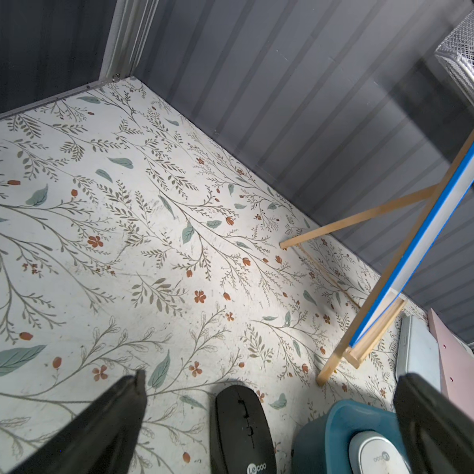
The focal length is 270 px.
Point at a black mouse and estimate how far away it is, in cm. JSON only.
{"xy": [241, 448], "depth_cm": 23.6}
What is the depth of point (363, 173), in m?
0.587
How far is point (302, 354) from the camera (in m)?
0.380
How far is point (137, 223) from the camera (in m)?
0.333
